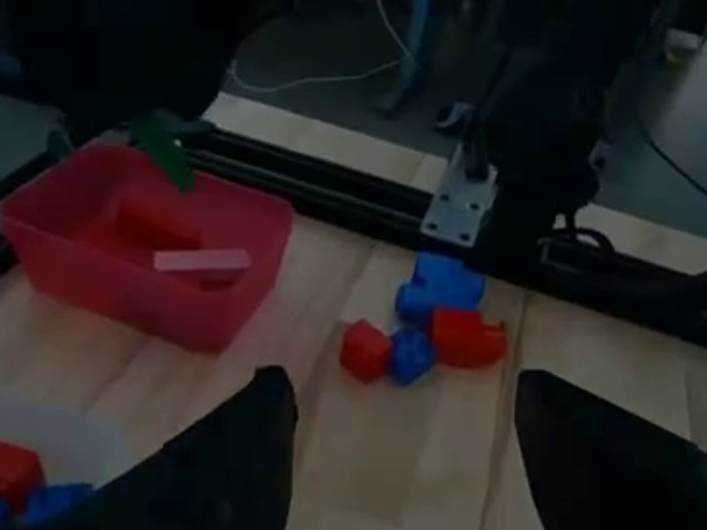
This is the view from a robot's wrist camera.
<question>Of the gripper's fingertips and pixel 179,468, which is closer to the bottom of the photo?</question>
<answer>pixel 179,468</answer>
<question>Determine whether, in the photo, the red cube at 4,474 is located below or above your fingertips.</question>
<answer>below</answer>
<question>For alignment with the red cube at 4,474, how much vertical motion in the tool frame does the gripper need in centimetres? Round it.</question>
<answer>down by 15 centimeters</answer>
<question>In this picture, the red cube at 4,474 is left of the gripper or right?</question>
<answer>left</answer>
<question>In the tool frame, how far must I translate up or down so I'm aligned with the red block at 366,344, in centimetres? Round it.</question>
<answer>down by 13 centimeters</answer>
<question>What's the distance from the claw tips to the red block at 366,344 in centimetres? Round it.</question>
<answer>34 centimeters</answer>
